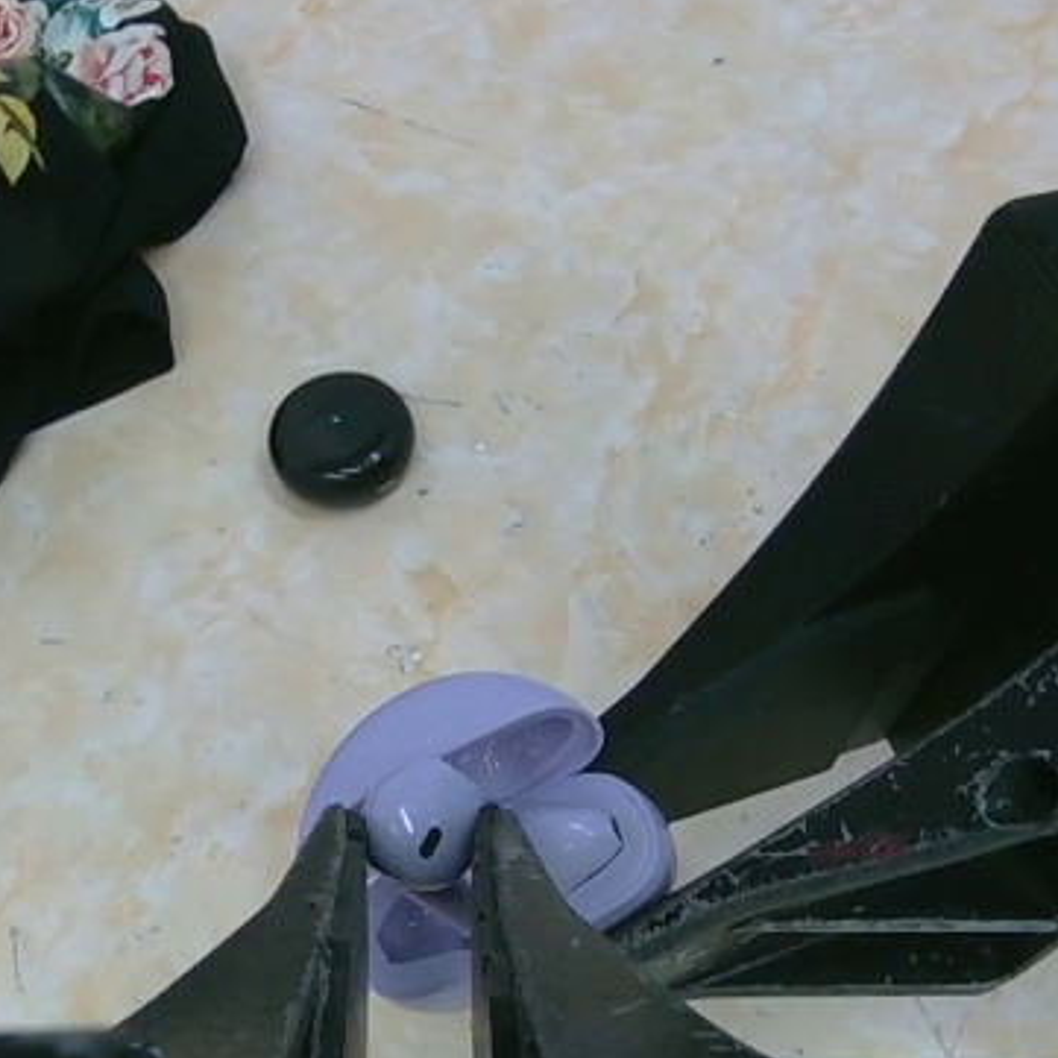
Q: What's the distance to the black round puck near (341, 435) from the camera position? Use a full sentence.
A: Measured from the camera, the black round puck near (341, 435) is 37.1 centimetres away.
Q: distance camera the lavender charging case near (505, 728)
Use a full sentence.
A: In camera coordinates, the lavender charging case near (505, 728) has a depth of 15.4 centimetres.
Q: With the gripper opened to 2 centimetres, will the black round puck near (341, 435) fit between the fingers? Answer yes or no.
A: No.
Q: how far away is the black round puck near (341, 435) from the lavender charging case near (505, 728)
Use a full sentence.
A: The direct distance between the lavender charging case near (505, 728) and the black round puck near (341, 435) works out to 23.8 centimetres.
